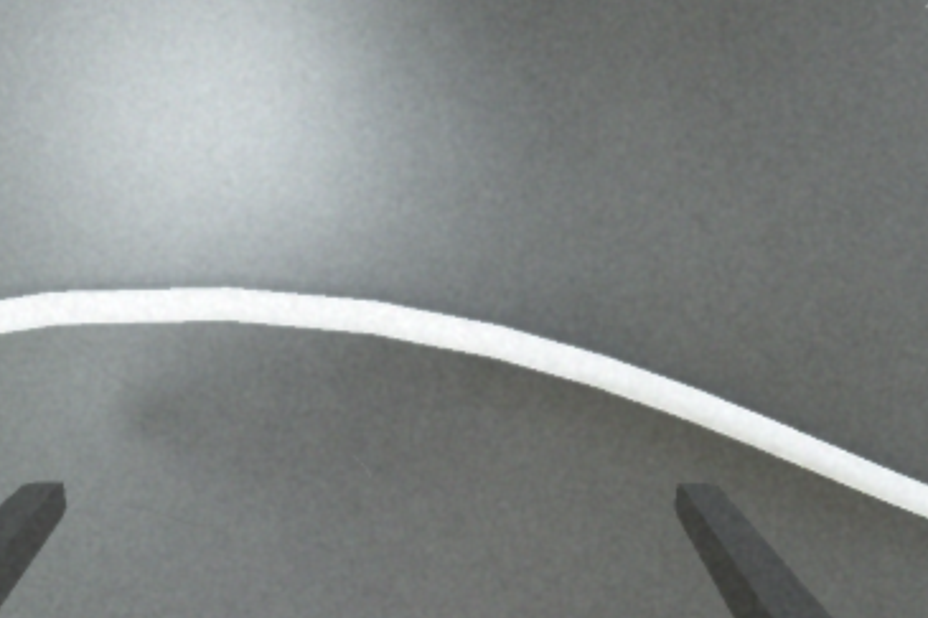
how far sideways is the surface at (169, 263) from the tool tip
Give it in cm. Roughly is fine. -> 3cm left
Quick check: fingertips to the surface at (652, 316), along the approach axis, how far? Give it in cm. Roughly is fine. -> 3cm
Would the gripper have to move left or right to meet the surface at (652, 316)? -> Right
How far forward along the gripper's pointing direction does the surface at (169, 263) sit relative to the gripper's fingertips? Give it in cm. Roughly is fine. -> 3cm
